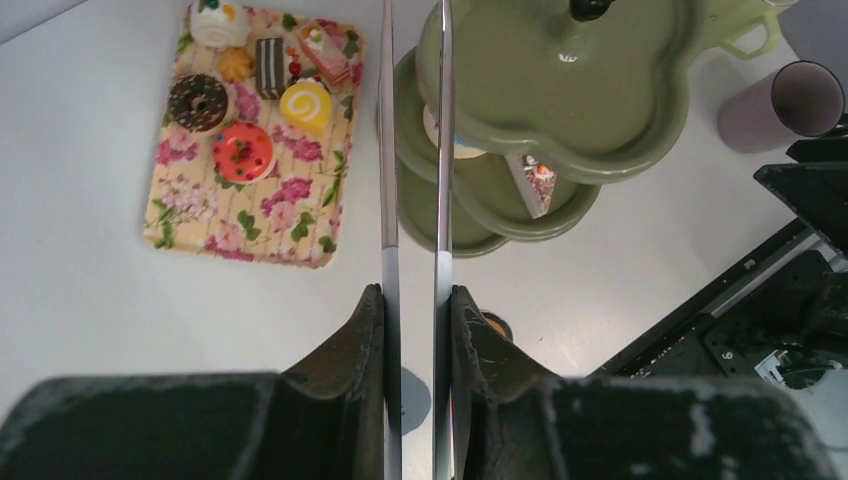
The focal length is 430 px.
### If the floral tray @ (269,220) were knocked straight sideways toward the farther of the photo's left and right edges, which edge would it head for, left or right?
Right

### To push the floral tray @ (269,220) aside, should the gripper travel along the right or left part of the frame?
Left

